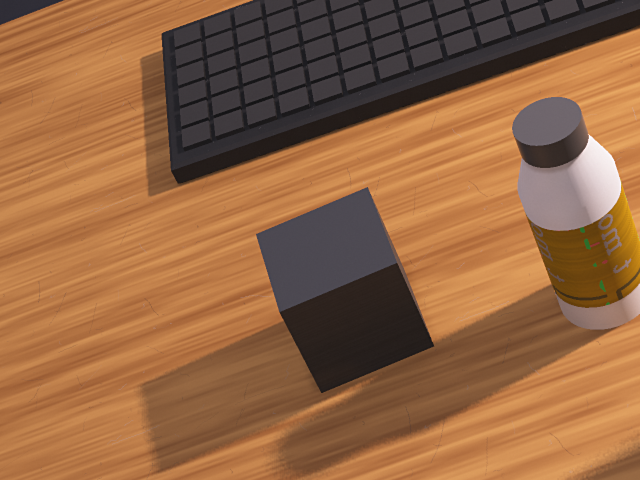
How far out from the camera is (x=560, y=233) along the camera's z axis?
0.801 m

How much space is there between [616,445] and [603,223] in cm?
9.5

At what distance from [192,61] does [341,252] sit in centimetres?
26.0

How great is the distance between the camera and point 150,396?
2.984ft

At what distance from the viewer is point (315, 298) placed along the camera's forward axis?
32.85 inches

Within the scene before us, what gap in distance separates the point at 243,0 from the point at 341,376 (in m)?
0.337

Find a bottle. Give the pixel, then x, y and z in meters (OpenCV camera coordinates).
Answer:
[578,215], at (0.110, -0.010, 0.793)

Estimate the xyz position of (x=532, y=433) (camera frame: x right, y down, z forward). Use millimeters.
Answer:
(92, 84, 812)

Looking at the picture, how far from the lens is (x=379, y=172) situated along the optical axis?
3.184 feet

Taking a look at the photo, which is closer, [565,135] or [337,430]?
[565,135]

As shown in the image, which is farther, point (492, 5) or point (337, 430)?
point (492, 5)

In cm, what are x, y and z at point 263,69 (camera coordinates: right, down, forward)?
(-3.2, -9.5, 104.0)

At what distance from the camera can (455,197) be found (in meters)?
0.937

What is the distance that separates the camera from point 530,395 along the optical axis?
82.7 centimetres

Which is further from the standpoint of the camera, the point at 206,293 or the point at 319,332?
the point at 206,293

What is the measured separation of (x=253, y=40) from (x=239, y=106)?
0.192 ft

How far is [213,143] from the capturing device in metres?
1.013

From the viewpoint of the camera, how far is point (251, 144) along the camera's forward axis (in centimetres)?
100.5
